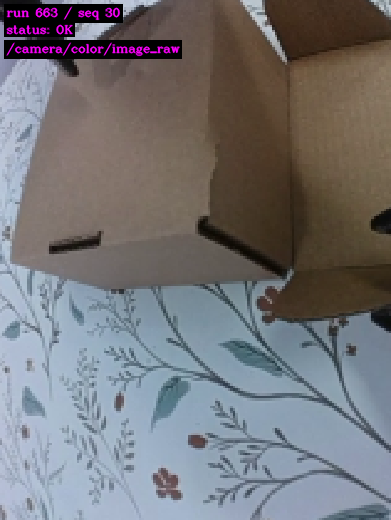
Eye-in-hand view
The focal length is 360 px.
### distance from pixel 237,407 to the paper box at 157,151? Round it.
10 centimeters

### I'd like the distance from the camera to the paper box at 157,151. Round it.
10 centimeters

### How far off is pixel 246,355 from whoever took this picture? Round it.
14 centimeters

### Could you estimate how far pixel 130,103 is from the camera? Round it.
12 centimeters

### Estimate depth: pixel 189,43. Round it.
11 centimeters

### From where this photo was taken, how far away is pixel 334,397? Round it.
11 centimeters

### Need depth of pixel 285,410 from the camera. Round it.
12 centimeters

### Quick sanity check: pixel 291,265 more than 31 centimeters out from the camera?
no

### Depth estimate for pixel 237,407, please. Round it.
13 centimeters

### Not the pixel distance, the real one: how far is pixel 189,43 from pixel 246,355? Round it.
12 centimeters

